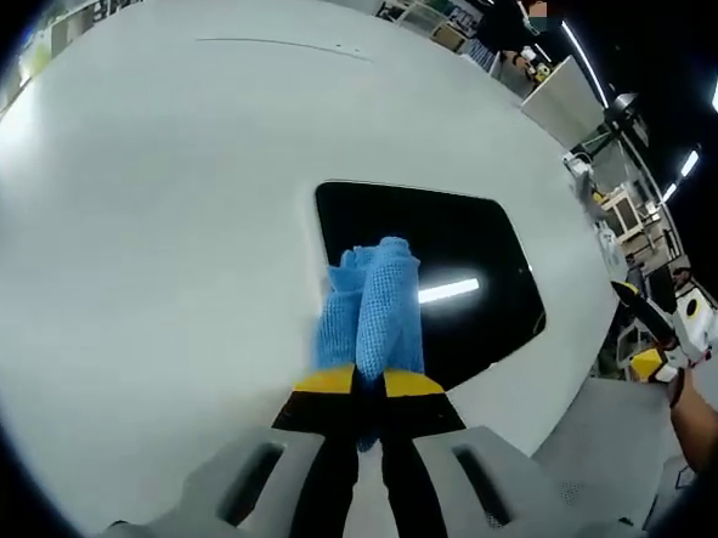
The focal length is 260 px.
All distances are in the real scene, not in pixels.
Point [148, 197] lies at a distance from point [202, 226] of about 5.1 centimeters.
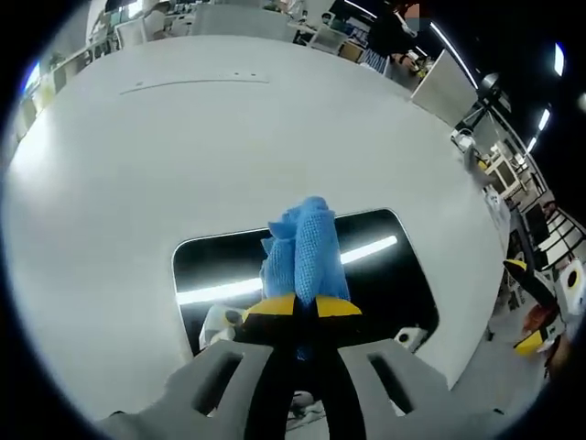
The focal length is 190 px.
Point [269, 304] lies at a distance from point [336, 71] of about 72.0 centimeters.
